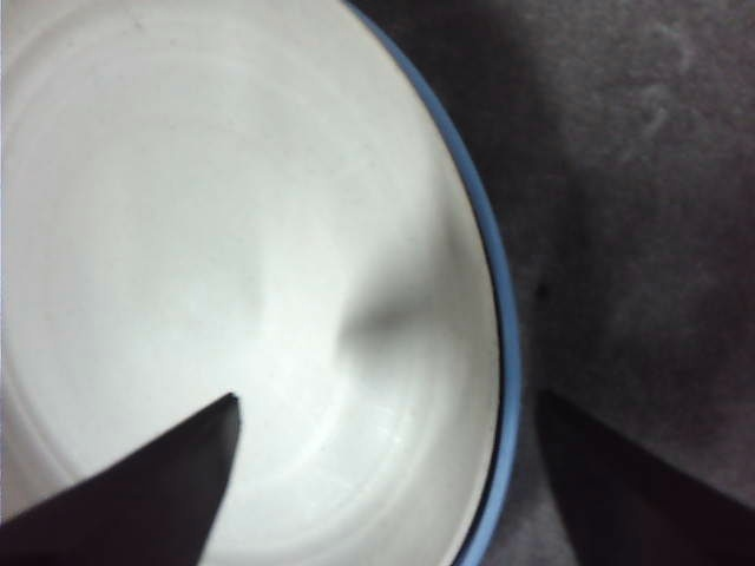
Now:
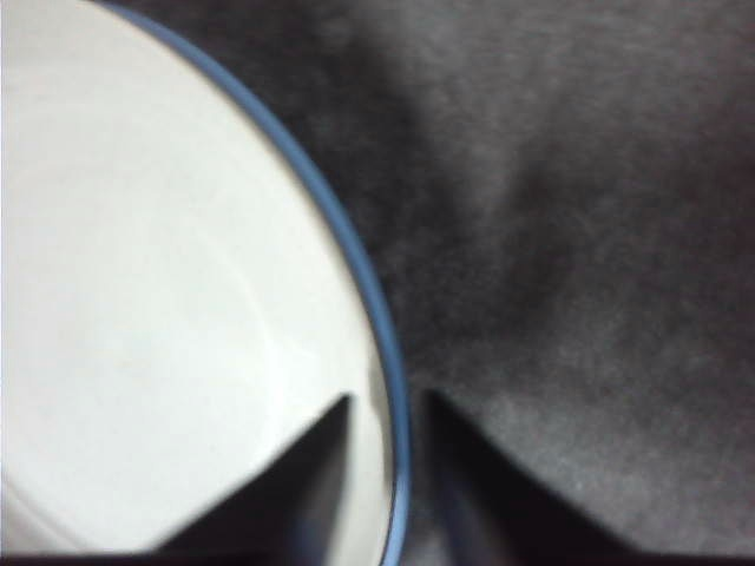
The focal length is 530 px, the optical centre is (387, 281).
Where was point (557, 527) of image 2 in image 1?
on the gripper
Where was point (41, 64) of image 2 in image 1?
out of view
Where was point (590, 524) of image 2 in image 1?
on the gripper
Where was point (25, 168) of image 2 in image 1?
out of view
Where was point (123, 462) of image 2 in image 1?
out of view
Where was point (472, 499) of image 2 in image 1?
on the gripper
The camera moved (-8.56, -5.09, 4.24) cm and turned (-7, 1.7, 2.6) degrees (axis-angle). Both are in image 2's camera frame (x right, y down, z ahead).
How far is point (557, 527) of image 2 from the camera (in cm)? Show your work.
In image 1: it moves with the camera, so can't triangulate
Depth ~ 7.1 cm
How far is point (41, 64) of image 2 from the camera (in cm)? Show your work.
In image 1: out of view, so can't triangulate
Depth ~ 16.5 cm
